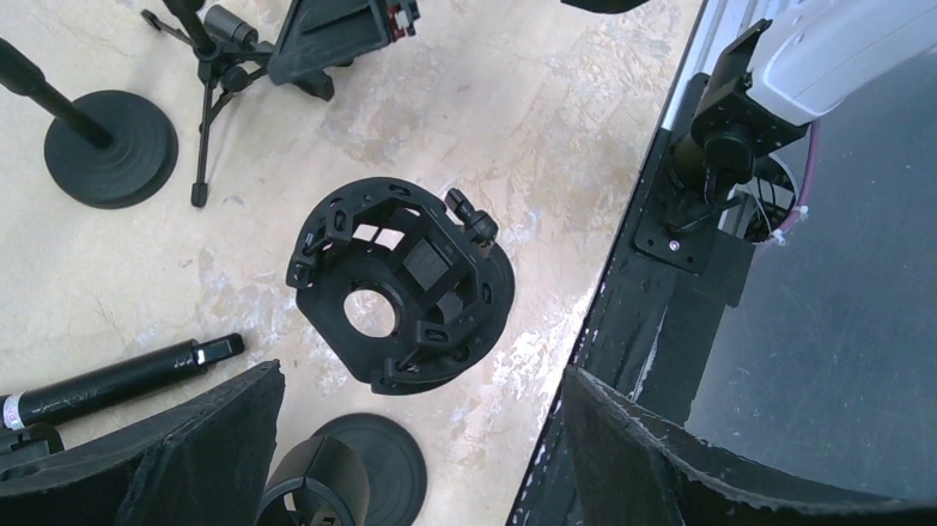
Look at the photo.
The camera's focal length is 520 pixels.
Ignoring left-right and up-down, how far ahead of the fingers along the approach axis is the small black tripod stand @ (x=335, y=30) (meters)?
0.250
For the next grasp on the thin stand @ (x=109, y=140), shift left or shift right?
left
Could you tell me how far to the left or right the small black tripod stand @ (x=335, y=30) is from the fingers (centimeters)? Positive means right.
-6.2
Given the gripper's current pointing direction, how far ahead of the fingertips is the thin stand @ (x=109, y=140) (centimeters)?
31.5
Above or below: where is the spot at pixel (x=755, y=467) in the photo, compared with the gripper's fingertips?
below
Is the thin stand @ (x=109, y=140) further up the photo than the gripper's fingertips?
yes
